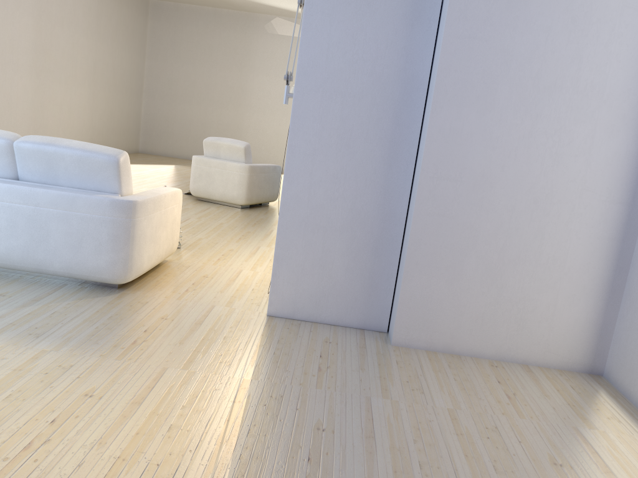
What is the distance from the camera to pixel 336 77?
2.99 m

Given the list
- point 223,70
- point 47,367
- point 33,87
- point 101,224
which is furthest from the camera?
point 223,70

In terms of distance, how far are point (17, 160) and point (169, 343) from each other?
1.56 metres

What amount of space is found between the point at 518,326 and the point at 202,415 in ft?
5.88

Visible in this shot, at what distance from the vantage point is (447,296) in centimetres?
299

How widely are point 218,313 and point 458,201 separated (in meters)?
1.48

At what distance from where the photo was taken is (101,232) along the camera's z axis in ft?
10.5

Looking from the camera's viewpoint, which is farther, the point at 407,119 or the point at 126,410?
the point at 407,119

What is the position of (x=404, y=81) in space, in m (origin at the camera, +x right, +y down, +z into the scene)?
(0.46, -0.85, 2.98)

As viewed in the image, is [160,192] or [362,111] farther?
[160,192]

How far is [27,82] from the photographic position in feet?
27.9

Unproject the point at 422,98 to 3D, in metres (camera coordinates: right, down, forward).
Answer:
(0.56, -0.76, 2.99)

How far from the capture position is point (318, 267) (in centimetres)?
319

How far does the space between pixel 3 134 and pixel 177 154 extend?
10503mm

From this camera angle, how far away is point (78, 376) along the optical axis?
225cm

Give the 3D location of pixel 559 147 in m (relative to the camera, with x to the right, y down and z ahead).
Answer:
(1.23, -0.47, 2.82)

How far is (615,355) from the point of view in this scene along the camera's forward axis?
116 inches

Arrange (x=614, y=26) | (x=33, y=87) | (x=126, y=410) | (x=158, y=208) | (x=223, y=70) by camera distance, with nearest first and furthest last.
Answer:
(x=126, y=410) < (x=614, y=26) < (x=158, y=208) < (x=33, y=87) < (x=223, y=70)

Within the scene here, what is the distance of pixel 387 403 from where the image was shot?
7.79 feet

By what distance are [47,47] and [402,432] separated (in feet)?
29.9

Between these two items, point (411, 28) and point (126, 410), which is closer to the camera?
point (126, 410)

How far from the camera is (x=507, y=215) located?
2.89 m

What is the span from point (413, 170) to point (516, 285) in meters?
0.83
